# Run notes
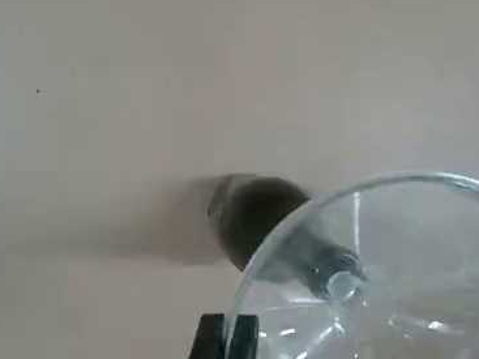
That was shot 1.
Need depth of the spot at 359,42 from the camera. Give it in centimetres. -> 55.5 cm, roughly.
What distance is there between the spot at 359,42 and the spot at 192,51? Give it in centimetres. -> Roughly 18.4 cm in a straight line.
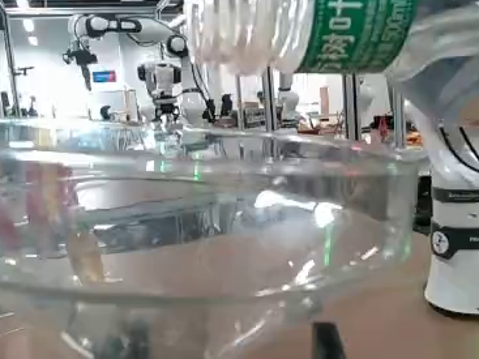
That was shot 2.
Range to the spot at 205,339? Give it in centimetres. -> 11.2 cm or so.
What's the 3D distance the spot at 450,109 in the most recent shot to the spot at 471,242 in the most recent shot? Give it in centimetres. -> 64.8 cm or so.
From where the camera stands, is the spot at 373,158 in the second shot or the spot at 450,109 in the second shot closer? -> The nearer one is the spot at 373,158 in the second shot.
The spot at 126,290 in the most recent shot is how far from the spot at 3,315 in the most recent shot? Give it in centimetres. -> roughly 103.4 cm
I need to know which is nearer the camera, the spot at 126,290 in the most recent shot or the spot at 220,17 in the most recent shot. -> The spot at 126,290 in the most recent shot, it seems.
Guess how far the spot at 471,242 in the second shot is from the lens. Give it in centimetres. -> 80.0 cm.
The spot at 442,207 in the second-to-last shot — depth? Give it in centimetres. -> Approximately 18.4 cm.
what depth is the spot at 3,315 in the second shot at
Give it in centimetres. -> 100.1 cm, roughly.
